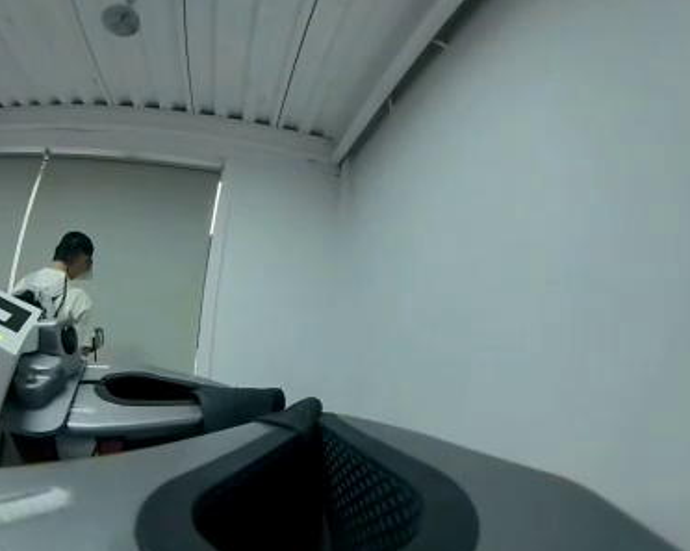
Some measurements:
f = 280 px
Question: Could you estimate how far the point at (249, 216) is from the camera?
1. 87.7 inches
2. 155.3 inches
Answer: 1

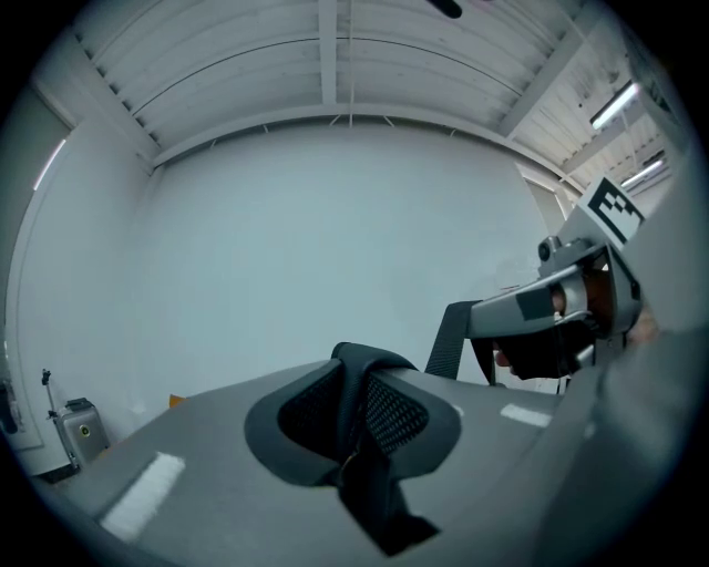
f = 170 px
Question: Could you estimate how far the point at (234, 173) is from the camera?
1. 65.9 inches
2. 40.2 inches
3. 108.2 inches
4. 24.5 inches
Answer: 2

